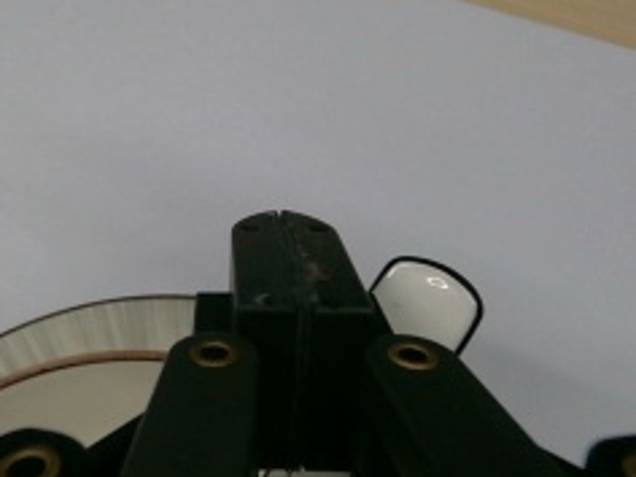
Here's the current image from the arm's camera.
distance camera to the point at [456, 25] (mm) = 283
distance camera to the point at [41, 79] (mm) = 237
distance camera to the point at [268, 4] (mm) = 278
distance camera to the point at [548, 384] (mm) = 197
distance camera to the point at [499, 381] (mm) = 195
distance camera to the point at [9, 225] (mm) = 198
